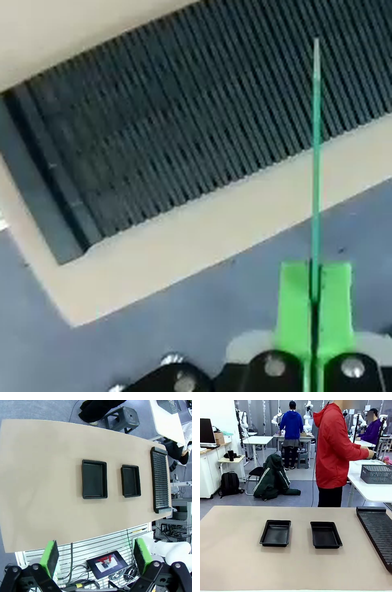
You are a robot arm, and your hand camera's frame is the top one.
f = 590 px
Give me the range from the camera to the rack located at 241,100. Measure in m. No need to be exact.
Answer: 0.56
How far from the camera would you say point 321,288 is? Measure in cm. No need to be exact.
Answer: 14
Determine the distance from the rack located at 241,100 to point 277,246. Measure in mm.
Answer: 1079
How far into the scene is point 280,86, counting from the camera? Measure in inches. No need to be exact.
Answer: 22
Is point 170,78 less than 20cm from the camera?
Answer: no
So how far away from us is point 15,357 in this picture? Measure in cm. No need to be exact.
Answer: 168
